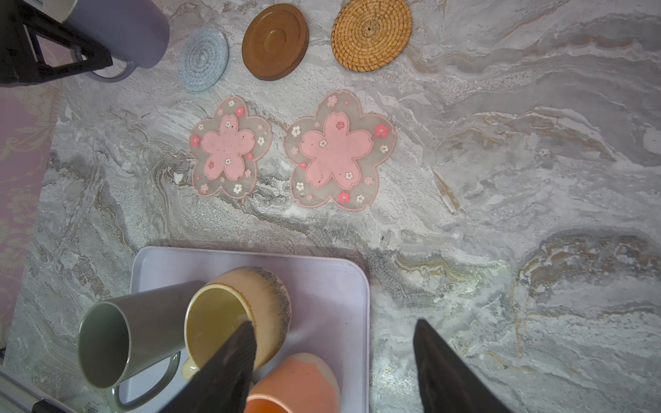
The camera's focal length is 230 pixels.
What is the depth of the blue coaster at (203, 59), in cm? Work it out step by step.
Actual size ≈ 10.7 cm
Opposite edges: (189, 90), (217, 29)
Size in the image = √((217 − 189)² + (90 − 29)²) = 67 px
Depth = focal length × actual size ÷ size in the image = 230 × 10.7 ÷ 67 = 36.7 cm
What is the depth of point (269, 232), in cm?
32.6
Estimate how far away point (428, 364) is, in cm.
7.9
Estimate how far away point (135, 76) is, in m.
0.449
